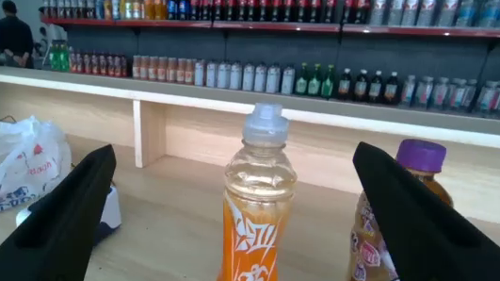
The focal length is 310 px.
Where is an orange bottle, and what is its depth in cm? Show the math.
Location: (258, 223)
Endpoints: (223, 210), (288, 214)
Span in pixels = sqrt((288 - 223)**2 + (214 - 210)**2) = 65 px
Real span ~ 6.1 cm
Distance = focal length * real span / span in pixels = 310 * 6.1 / 65 = 29.1 cm
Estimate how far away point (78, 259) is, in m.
0.089
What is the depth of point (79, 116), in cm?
83.4
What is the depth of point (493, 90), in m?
1.583
